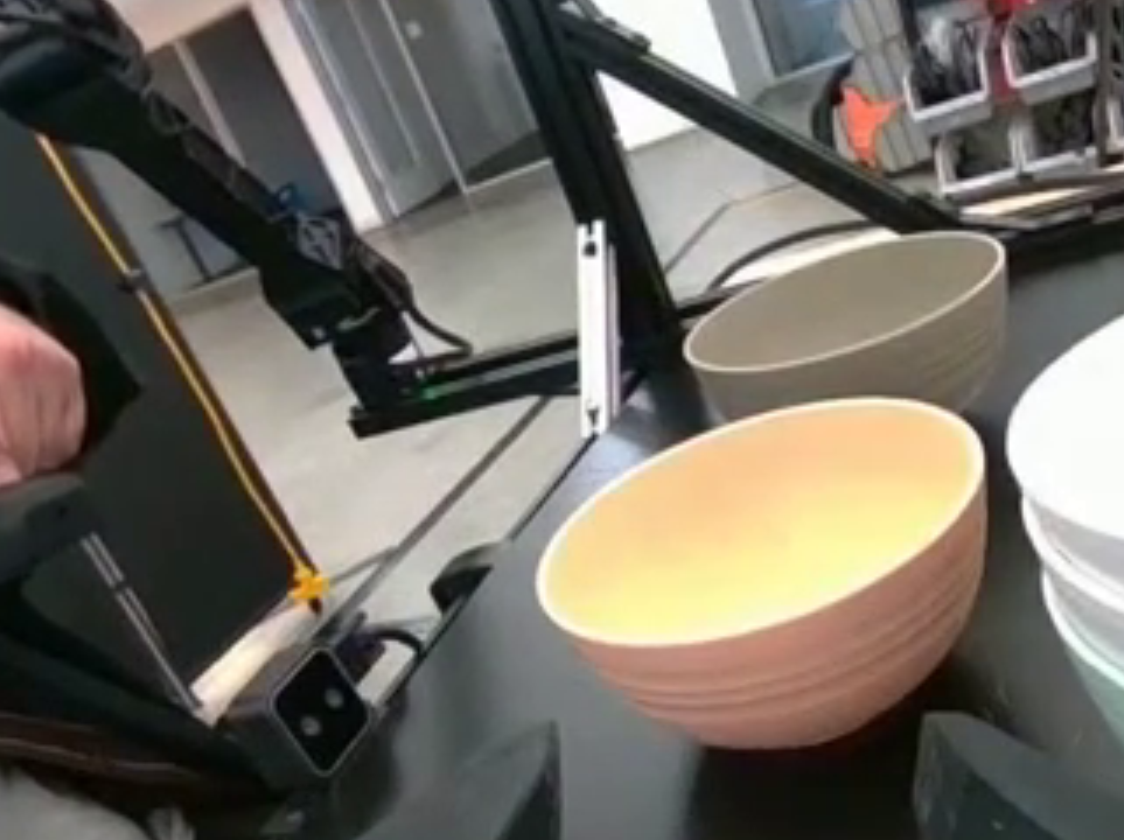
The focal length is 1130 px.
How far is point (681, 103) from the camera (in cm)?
66.6
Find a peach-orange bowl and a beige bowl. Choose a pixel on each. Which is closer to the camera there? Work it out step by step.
Peach-orange bowl: at (758, 579), depth ≈ 42.4 cm
Beige bowl: at (859, 299), depth ≈ 55.6 cm
Depths: 42.4 < 55.6
Closer: peach-orange bowl
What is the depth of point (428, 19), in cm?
412.6
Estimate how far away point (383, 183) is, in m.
4.294
